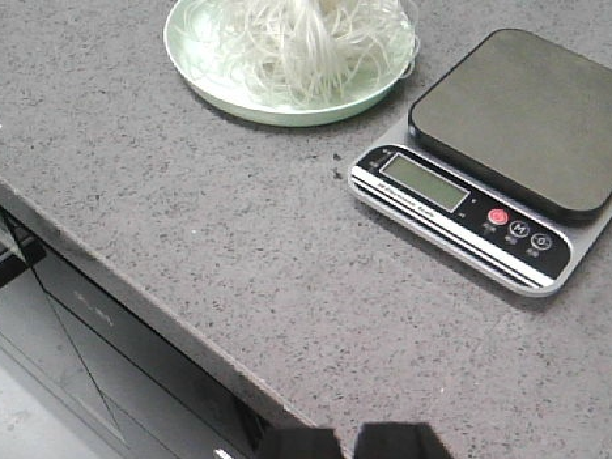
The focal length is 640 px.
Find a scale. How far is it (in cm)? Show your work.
Pixel: (515, 157)
Edges: (429, 89), (610, 218)
Size in the image = √((610 - 429)² + (218 - 89)²) = 222 px
Actual size ≈ 14.1 cm
Depth = focal length · actual size / size in the image = 640 · 14.1 / 222 = 40.6 cm
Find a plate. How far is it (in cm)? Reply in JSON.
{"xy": [213, 84], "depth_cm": 45.8}
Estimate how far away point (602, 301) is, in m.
0.382
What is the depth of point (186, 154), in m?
0.430
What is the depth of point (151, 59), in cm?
48.4
